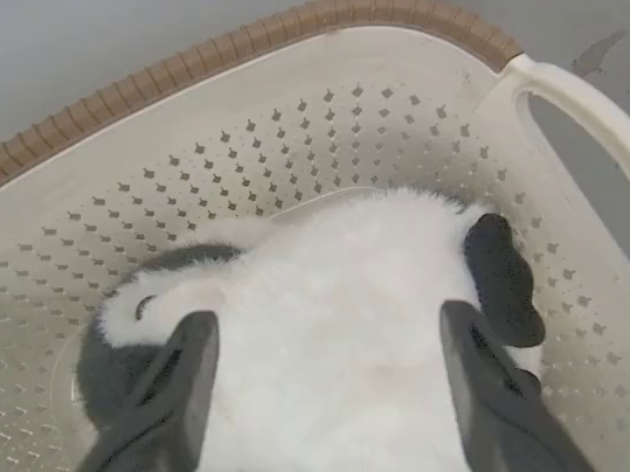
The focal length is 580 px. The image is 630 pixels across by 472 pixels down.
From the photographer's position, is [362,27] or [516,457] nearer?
[516,457]

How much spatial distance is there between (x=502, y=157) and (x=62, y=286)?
0.743 feet

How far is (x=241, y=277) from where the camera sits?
0.239 m

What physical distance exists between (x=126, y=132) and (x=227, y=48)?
0.175 ft

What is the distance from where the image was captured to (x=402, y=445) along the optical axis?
0.208 m

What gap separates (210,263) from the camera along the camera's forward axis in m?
0.259

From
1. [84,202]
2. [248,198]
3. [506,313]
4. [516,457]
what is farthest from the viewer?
[248,198]

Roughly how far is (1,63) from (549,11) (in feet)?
1.104

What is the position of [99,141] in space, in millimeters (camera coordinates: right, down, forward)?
(-86, -37, 231)

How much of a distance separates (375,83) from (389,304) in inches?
3.98

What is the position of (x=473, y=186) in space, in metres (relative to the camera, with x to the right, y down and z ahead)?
(0.075, -0.023, 0.274)

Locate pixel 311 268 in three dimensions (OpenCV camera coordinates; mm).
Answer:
(-2, 13, 229)

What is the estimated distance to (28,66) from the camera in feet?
0.906

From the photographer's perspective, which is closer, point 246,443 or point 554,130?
point 246,443

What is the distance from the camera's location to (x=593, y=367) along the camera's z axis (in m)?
0.227

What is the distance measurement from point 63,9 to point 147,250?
0.409ft

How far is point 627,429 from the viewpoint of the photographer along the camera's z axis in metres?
0.204

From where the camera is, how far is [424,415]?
0.207 meters

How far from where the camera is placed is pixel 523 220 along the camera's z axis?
0.827ft

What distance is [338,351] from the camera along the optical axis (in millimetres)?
214

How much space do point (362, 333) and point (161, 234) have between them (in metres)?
0.146

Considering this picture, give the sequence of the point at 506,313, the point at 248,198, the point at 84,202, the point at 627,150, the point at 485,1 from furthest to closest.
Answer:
1. the point at 485,1
2. the point at 248,198
3. the point at 84,202
4. the point at 506,313
5. the point at 627,150

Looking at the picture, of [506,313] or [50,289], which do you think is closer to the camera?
[506,313]
